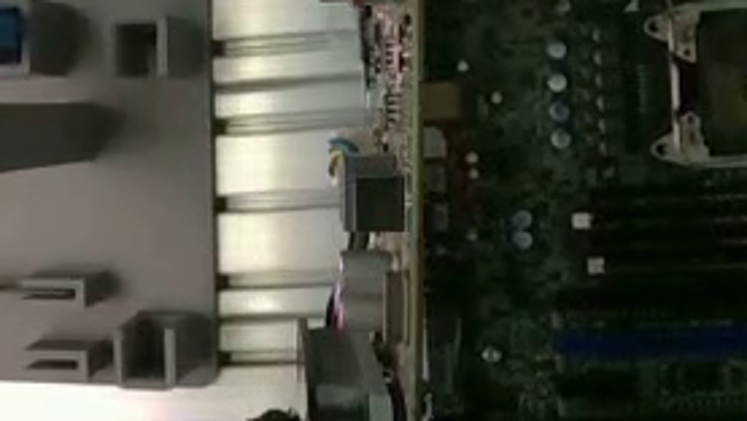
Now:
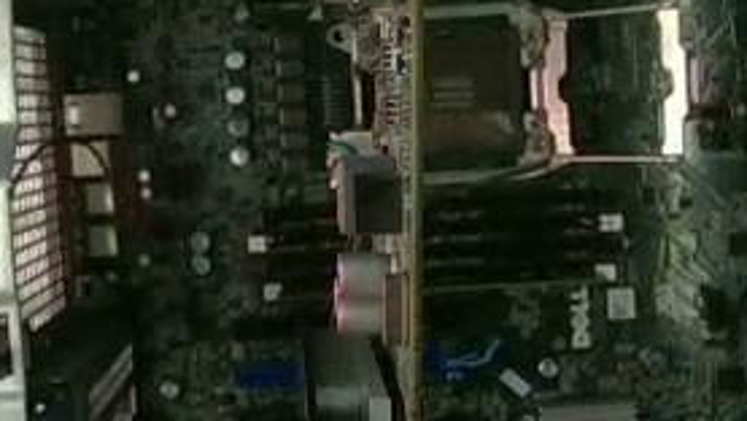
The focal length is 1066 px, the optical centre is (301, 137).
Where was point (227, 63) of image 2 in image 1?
[550, 53]
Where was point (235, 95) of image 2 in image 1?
[557, 83]
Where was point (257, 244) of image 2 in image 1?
[581, 220]
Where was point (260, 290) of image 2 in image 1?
[583, 263]
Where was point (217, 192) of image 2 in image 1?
[536, 173]
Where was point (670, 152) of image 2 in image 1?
out of view
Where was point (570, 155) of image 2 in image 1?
out of view
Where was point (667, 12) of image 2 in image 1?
out of view
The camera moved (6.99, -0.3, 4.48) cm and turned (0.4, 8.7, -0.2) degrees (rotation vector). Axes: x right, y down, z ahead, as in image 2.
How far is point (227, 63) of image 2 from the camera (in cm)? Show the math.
Same point in image 1: (550, 53)
Lens distortion: small
With the camera's turn undone = (550, 53) rotated by (-0.4, -8.7, 0.2) degrees = (384, 63)
Disparity in x = 384 - 227 = 157 px
Pixels from centre = 384 - 301 = 83 px
Depth = (focal length * move right - pixels from centre * move ahead) / disparity = (1066 * 6.99 - 83 * 4.48) / 157 = (7451.34 - 371.84) / 157 = 7079.5 / 157 = 45.1 cm
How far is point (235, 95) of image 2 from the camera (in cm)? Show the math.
Same point in image 1: (557, 83)
Lens distortion: small
With the camera's turn undone = (557, 83) rotated by (-0.4, -8.7, 0.2) degrees = (391, 92)
Disparity in x = 391 - 235 = 156 px
Pixels from centre = 391 - 301 = 90 px
Depth = (focal length * move right - pixels from centre * move ahead) / disparity = (1066 * 6.99 - 90 * 4.48) / 156 = (7451.34 - 403.2) / 156 = 7048.14 / 156 = 45.2 cm
